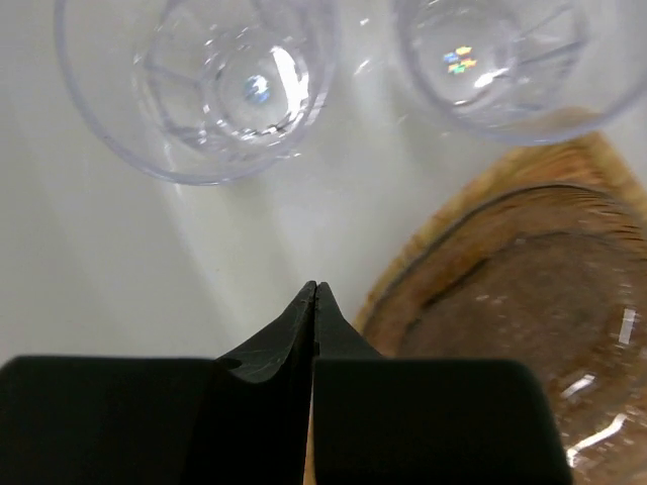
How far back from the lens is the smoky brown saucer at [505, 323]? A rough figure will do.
approx. 204 millimetres
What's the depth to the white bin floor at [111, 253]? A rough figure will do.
approx. 224 millimetres
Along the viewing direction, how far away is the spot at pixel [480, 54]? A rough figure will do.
approx. 198 millimetres
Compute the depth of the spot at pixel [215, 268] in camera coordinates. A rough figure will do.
approx. 224 millimetres
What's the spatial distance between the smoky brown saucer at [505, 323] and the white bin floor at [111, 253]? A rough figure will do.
approx. 219 millimetres
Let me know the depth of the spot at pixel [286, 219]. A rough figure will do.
approx. 218 millimetres
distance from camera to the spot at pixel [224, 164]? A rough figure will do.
approx. 211 millimetres
